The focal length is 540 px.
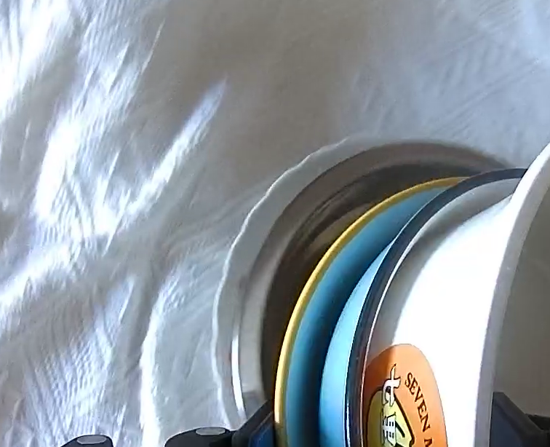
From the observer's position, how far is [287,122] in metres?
0.269

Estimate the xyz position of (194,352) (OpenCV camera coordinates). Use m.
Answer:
(-0.036, 0.054, 0.227)

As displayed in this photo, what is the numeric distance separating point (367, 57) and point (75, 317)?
0.200 m

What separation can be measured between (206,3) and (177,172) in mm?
78

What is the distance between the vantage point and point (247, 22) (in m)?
0.255

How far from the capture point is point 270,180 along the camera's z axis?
0.844ft

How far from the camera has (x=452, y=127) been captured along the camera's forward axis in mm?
296

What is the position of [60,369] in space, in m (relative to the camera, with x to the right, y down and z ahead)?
(-0.094, 0.059, 0.214)

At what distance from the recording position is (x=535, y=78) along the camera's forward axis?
0.317 metres

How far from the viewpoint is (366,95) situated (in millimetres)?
286

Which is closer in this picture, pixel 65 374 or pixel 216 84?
pixel 65 374

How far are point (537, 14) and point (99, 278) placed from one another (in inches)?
12.17

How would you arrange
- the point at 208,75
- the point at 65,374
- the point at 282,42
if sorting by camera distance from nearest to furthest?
the point at 65,374, the point at 208,75, the point at 282,42

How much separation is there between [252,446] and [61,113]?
0.568 ft

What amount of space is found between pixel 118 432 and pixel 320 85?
19.4 centimetres

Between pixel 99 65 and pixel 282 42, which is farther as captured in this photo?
pixel 282 42

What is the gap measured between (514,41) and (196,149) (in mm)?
222

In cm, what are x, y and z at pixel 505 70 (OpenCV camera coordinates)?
(14.1, -10.0, 31.3)

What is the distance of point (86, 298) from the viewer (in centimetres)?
21.9

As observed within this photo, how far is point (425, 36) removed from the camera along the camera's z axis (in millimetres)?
302

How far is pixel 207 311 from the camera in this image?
0.762 ft

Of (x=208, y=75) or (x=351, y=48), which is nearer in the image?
(x=208, y=75)

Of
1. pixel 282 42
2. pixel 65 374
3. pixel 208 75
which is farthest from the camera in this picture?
pixel 282 42
